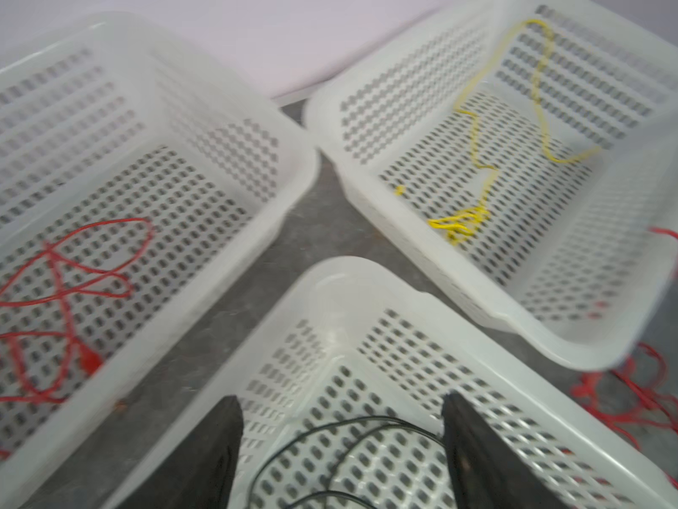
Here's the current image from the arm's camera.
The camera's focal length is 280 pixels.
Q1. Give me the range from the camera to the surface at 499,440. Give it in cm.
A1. Roughly 7.4 centimeters.

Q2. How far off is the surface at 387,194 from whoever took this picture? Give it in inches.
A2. Its depth is about 7.7 inches.

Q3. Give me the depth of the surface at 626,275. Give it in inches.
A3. About 7.6 inches from the camera.

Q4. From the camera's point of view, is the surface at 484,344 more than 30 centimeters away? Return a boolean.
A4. False

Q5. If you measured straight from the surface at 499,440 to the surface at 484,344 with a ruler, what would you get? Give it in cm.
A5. About 9.7 centimeters apart.

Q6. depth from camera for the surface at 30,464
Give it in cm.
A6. The camera is 12.9 centimeters from the surface at 30,464.

